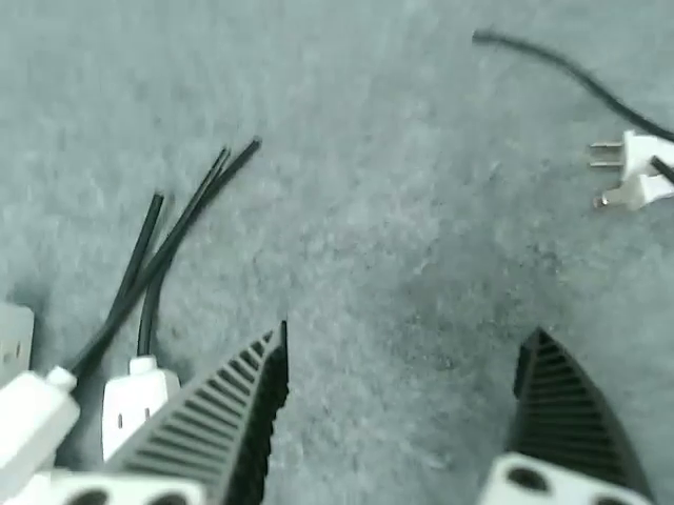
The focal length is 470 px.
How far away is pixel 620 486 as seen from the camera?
7.3cm

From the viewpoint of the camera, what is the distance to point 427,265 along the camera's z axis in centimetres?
22.7

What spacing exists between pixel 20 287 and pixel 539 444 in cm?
24.2

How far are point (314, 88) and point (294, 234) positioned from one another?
0.081 m

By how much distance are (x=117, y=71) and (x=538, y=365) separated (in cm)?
25.7

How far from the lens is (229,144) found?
24.7 centimetres

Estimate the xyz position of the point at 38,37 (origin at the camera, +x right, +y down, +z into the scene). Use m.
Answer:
(-0.167, -0.122, 0.266)

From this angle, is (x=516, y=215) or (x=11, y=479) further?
(x=516, y=215)

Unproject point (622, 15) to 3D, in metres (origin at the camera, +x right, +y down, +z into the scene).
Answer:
(0.157, -0.131, 0.258)

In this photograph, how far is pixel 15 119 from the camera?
0.255 metres

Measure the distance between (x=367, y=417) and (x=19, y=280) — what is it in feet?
0.593

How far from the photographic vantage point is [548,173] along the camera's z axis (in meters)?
0.237

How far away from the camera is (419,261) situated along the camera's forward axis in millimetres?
228

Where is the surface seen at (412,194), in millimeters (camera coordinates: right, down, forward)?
(39, -30, 236)

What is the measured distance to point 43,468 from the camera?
19.7 cm

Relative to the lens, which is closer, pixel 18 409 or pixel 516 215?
pixel 18 409

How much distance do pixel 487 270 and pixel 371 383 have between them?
76 millimetres

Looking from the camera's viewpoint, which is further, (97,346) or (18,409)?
(97,346)

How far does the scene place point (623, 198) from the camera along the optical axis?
0.762ft

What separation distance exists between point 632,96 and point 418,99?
0.110 metres

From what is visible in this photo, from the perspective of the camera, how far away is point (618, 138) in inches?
9.46

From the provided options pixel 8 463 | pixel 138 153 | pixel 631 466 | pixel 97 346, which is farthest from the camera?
pixel 138 153

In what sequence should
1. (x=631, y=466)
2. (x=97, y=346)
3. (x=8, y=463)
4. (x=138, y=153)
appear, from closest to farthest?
(x=631, y=466) < (x=8, y=463) < (x=97, y=346) < (x=138, y=153)
